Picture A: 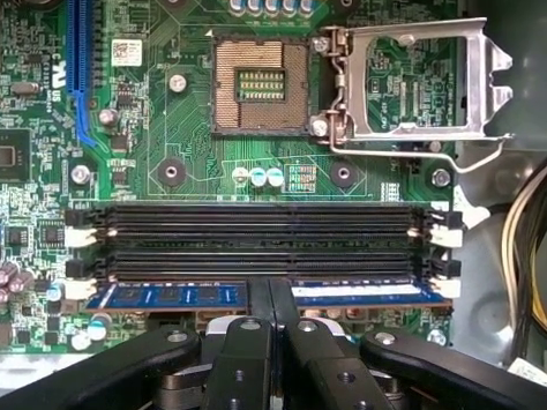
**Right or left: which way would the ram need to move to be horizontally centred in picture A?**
right

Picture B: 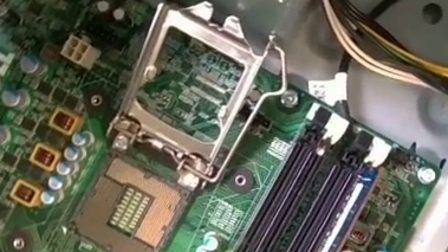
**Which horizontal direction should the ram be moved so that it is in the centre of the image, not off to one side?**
left

